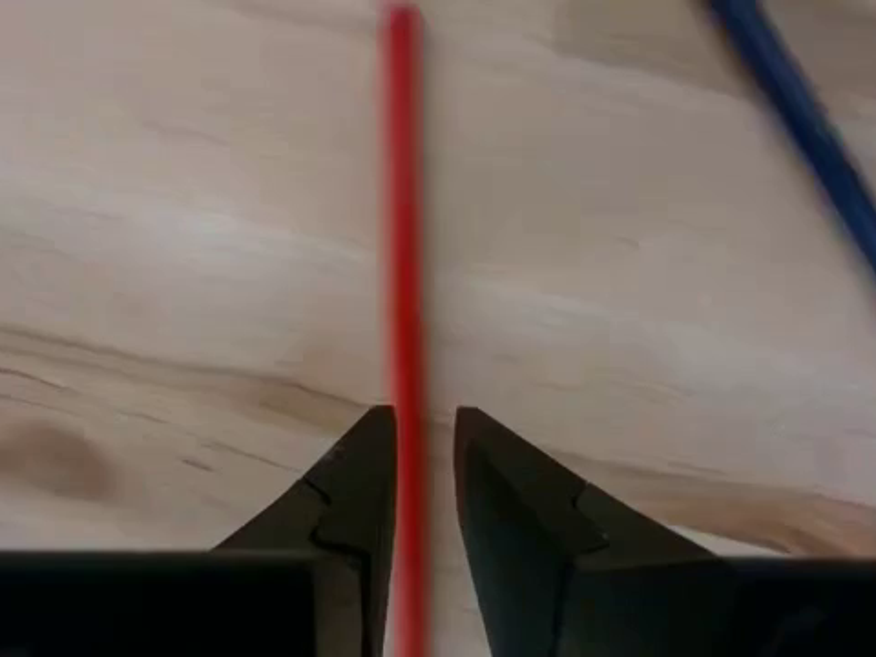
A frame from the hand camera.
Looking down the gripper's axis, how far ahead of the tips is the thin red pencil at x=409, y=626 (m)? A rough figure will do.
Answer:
0.01 m
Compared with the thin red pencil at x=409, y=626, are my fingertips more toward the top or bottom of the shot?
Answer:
top
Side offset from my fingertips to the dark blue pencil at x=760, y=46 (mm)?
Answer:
right 67 mm
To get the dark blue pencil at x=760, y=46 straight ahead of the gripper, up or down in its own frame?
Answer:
up
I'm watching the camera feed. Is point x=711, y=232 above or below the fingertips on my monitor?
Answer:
above
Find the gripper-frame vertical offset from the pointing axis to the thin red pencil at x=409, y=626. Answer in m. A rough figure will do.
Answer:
down 0.06 m
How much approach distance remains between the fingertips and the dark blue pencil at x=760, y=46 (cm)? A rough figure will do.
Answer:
4 cm
